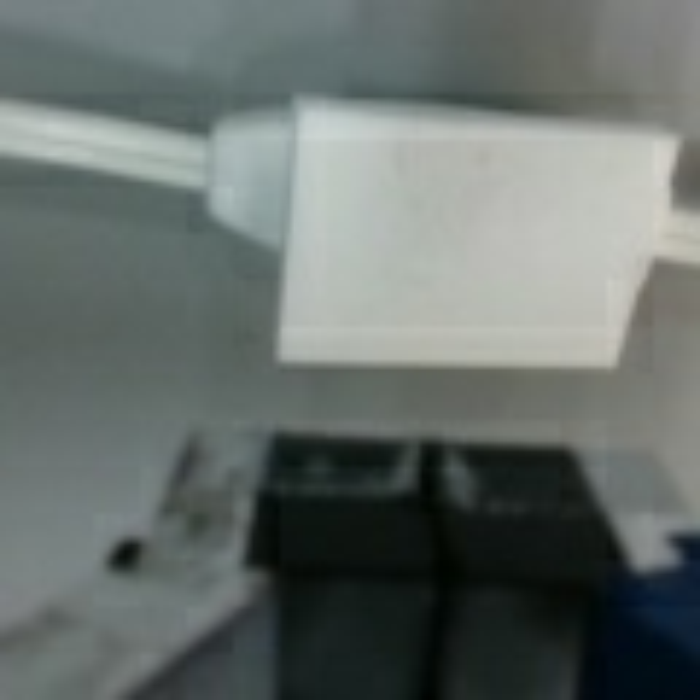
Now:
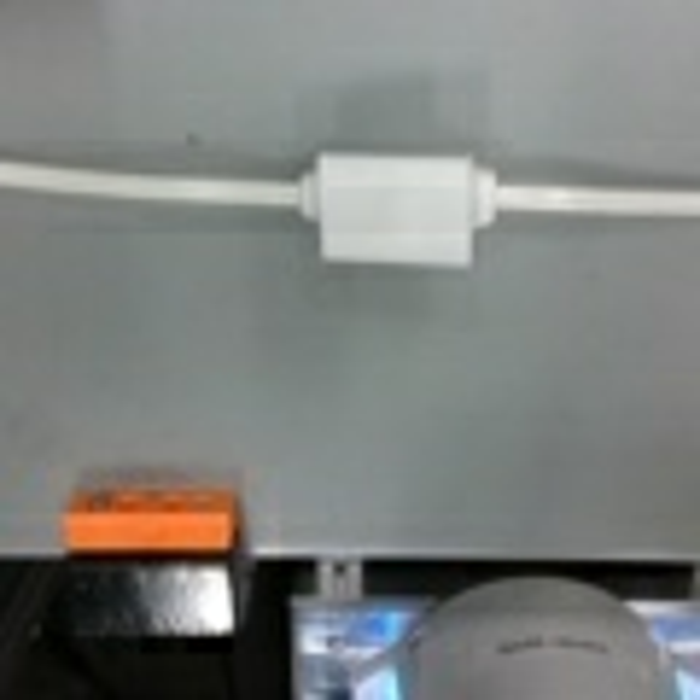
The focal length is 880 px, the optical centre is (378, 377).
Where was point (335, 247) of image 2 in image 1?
[289, 314]
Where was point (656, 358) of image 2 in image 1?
out of view
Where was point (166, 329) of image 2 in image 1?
out of view
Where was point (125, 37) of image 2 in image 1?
out of view
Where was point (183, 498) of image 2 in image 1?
out of view
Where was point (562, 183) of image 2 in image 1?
out of view
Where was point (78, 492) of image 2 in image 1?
out of view
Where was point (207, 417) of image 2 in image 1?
out of view
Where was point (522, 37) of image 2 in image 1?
out of view
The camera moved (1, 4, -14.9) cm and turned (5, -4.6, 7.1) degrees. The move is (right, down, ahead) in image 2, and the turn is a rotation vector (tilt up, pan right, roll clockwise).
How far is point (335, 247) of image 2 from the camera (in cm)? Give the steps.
In image 1: (289, 314)
Lens distortion: small
Without the rotation = (289, 314) rotated by (-5, 4.6, -7.1) degrees = (358, 398)
Shift in y = 398 - 247 = 151 px
Pixels from centre = 398 - 377 = 21 px
Depth = (focal length × move down - pixels from centre × move ahead) / shift = (880 × 4 - 21 × (-14.9)) / 151 = (3520 - (-312.9)) / 151 = 3832.9 / 151 = 25.4 cm
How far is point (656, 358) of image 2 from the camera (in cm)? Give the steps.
In image 1: out of view, so can't triangulate
Depth ≈ 29.4 cm
